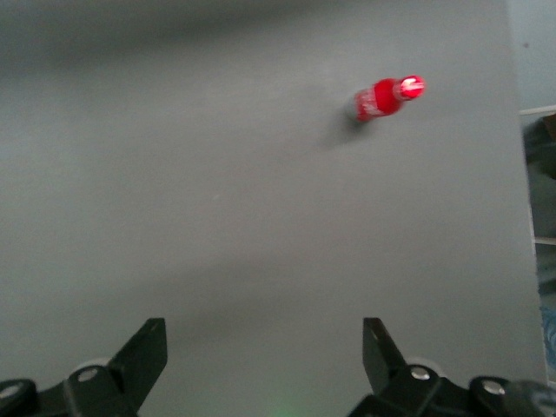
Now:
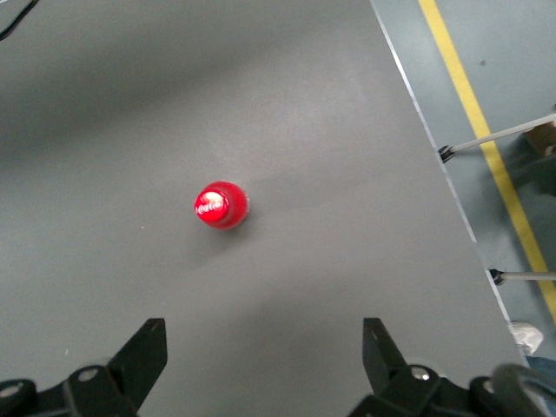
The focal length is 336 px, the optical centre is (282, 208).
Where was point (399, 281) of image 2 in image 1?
[469, 191]
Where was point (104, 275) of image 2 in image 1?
[259, 144]
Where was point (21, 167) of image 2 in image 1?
[210, 42]
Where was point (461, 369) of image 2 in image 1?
[495, 263]
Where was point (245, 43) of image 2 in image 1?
out of view
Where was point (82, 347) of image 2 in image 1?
[232, 197]
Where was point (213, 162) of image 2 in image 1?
[358, 70]
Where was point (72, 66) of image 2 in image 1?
out of view
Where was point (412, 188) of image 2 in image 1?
[496, 123]
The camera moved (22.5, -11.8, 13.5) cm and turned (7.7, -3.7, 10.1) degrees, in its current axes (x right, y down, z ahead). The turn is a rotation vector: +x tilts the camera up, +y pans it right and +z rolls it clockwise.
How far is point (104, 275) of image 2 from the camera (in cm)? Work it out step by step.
Match in image 1: (259, 144)
Lens distortion: small
With the camera's turn undone = (259, 144) rotated by (-7.7, 3.7, -10.1) degrees = (274, 193)
Parallax in x = 274 − 104 = 170 px
Pixels from centre = 274 − 282 = -8 px
Depth = (focal length × move right − pixels from centre × move ahead) / parallax = (336 × 22.5 − (-8) × 13.5) / 170 = (7560 − (-108)) / 170 = 7668 / 170 = 45.1 cm
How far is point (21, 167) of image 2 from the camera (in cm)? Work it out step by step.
Match in image 1: (210, 42)
Lens distortion: small
With the camera's turn undone = (210, 42) rotated by (-7.7, 3.7, -10.1) degrees = (213, 109)
Parallax in x = 213 − 21 = 192 px
Pixels from centre = 213 − 282 = -69 px
Depth = (focal length × move right − pixels from centre × move ahead) / parallax = (336 × 22.5 − (-69) × 13.5) / 192 = (7560 − (-931.5)) / 192 = 8491.5 / 192 = 44.2 cm
